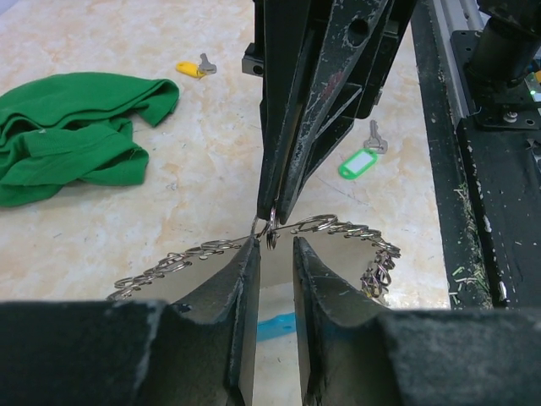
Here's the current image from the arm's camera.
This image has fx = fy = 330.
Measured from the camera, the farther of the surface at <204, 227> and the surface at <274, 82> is the surface at <204, 227>.
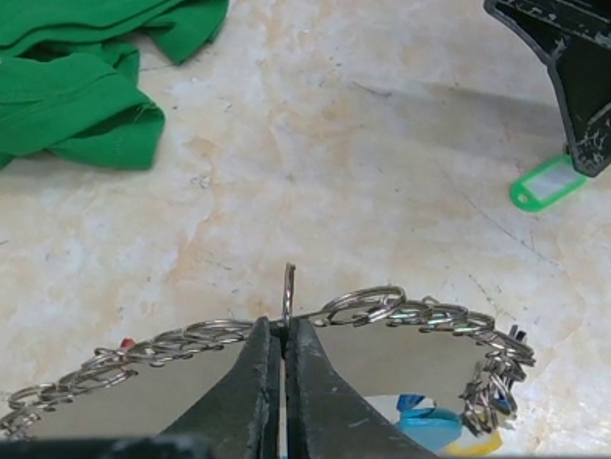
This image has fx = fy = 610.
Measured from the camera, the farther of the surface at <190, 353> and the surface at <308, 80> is the surface at <308, 80>.
